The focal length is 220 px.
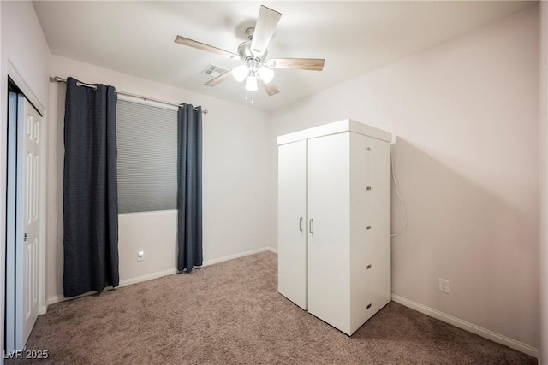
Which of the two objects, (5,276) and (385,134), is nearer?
(5,276)

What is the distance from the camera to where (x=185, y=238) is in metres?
3.19

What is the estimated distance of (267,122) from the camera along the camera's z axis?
431 centimetres

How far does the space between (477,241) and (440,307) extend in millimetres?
737

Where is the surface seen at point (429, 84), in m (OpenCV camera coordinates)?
(1.56, -0.99, 2.25)

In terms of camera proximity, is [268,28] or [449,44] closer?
[268,28]

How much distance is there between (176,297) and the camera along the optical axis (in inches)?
99.5

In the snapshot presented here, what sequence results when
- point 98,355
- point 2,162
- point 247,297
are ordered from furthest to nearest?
1. point 247,297
2. point 98,355
3. point 2,162

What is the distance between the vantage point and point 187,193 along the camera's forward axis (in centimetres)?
319

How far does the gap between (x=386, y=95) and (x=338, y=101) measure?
25.9 inches

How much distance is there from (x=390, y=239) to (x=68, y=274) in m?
3.49

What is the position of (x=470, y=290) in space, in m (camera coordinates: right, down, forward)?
(1.75, 0.96, 1.99)

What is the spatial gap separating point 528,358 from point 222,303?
101 inches

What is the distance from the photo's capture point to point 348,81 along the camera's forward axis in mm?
2945

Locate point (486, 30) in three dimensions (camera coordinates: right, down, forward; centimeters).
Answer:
(183, -131, 192)

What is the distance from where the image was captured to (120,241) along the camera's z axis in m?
2.79

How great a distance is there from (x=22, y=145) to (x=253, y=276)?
8.79 feet

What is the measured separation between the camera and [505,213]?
1.83 metres

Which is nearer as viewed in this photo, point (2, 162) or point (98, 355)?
point (2, 162)

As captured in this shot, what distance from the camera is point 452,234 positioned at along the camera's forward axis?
2.10m

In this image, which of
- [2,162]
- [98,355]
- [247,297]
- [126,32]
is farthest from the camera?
[247,297]

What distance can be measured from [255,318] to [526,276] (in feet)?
7.39

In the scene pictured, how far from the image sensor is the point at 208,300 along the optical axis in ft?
8.13
